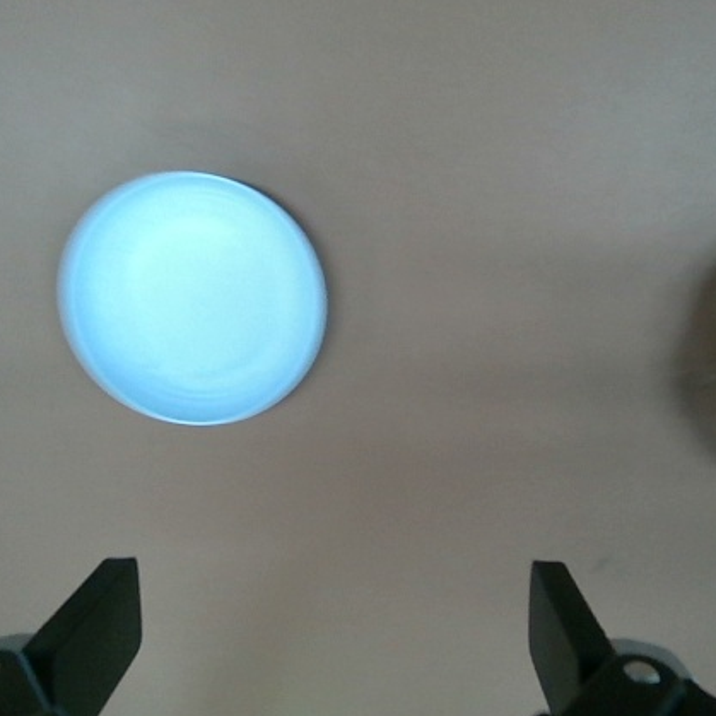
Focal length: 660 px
To get rid of the light blue plate at (193, 282) with a single half-width crop, which side should I cut away, right or left?
Answer: left
Which half of the frame is the worse place to drop a tool that must not touch the light blue plate at (193, 282), left or right?
Answer: left
